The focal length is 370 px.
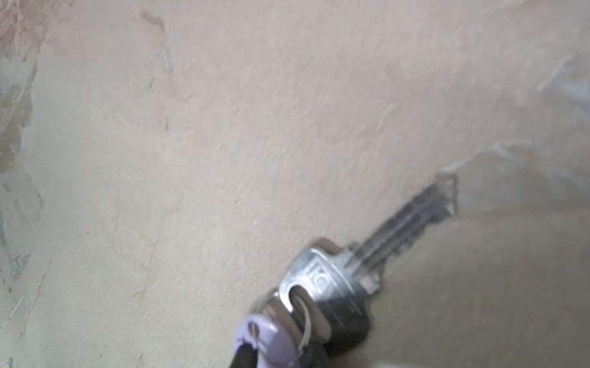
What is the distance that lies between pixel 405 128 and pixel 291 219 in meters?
0.039

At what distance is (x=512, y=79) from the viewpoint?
0.077 m

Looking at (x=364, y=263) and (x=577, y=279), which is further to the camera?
(x=364, y=263)

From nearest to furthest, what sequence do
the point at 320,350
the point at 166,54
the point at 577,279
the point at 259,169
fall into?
the point at 577,279
the point at 320,350
the point at 259,169
the point at 166,54

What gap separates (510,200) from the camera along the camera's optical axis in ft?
0.256

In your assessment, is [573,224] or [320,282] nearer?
[573,224]

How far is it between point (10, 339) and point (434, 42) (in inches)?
10.34

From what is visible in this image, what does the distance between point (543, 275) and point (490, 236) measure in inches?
0.43

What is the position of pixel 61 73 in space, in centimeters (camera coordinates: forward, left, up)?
(18.6, 12.2, 5.4)

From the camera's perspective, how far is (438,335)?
86 mm

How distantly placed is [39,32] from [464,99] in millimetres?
228

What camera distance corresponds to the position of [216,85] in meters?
0.124

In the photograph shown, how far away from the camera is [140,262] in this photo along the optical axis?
146 millimetres

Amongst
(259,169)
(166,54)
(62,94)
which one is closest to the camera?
(259,169)

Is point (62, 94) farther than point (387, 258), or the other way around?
point (62, 94)

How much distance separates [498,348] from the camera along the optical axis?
8.0cm

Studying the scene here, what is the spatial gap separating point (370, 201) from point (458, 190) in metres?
0.020

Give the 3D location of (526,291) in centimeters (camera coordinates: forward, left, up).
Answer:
(7.7, -4.6, -1.9)

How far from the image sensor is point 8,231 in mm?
221

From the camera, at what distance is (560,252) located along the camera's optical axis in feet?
0.242

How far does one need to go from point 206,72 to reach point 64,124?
104 millimetres

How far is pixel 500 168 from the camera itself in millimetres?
79

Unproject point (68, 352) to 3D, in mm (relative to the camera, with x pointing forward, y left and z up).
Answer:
(177, 107, -73)
